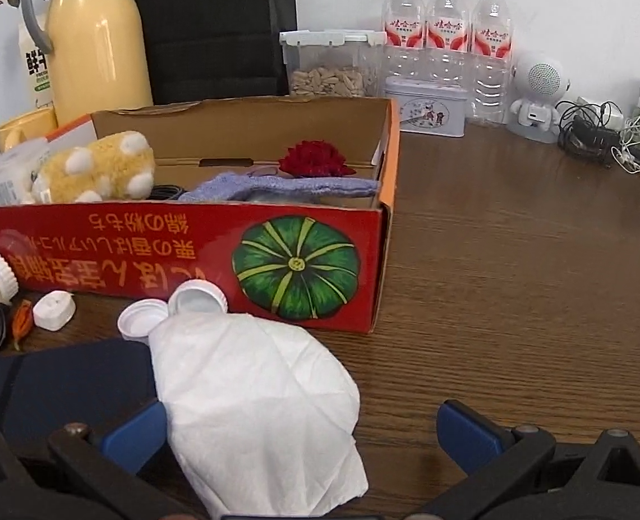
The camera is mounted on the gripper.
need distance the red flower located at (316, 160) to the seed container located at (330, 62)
Approximately 22.5 cm.
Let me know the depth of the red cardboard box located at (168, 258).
The camera is 20.0 cm from the red cardboard box located at (168, 258).
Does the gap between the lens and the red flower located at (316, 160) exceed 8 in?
yes
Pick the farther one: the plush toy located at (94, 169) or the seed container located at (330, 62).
That's the seed container.
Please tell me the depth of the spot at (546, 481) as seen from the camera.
7.3 cm or so.
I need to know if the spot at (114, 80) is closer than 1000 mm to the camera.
yes
